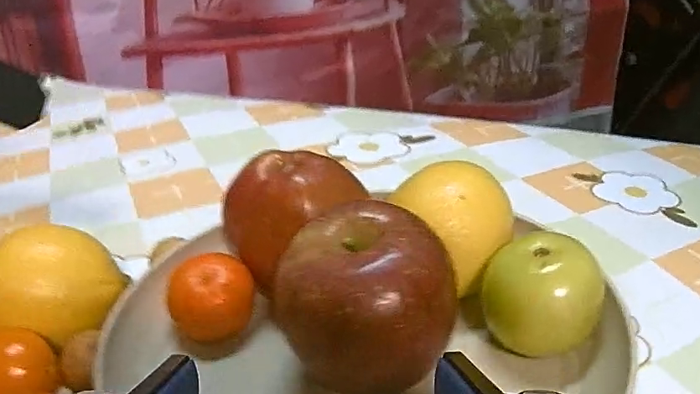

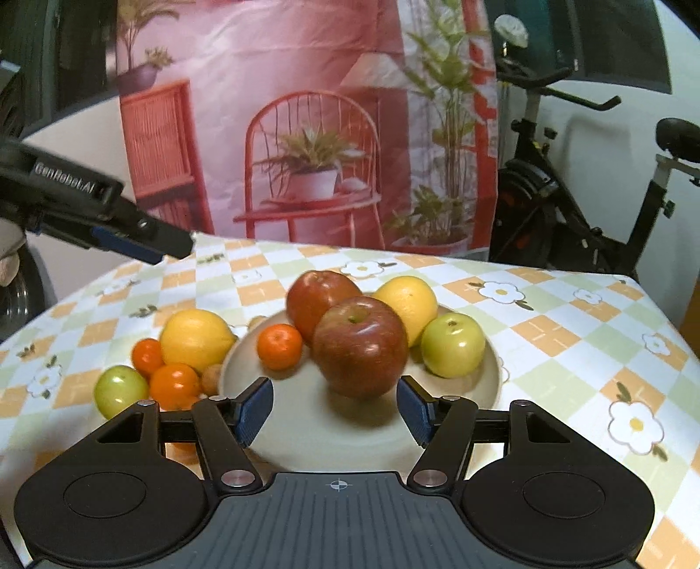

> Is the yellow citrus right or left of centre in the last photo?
Left
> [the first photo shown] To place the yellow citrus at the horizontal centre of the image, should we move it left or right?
Right
